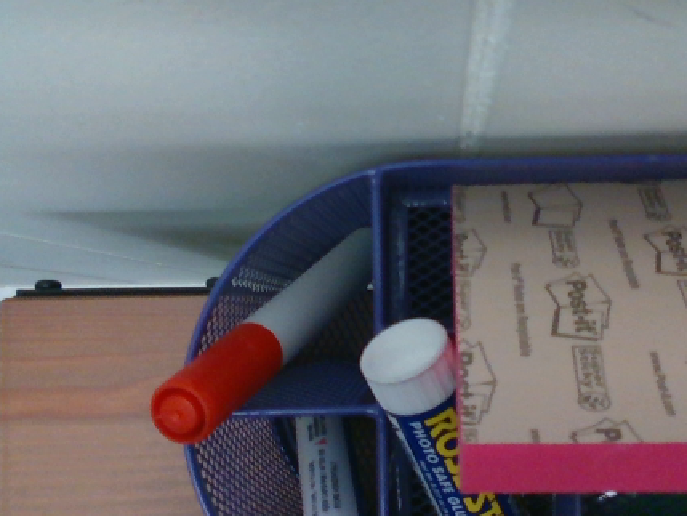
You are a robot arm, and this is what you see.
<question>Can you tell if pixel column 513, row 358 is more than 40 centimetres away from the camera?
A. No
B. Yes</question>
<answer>A</answer>
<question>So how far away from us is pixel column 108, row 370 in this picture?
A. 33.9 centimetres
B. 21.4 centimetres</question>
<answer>A</answer>
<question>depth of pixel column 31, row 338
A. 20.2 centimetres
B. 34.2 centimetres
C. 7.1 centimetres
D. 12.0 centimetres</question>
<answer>B</answer>
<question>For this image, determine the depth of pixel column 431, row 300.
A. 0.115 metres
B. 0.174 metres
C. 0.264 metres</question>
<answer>C</answer>
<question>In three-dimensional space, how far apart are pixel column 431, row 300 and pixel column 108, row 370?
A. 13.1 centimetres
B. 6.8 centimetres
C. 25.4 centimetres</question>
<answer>A</answer>
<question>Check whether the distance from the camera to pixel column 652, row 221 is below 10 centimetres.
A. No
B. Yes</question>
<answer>A</answer>
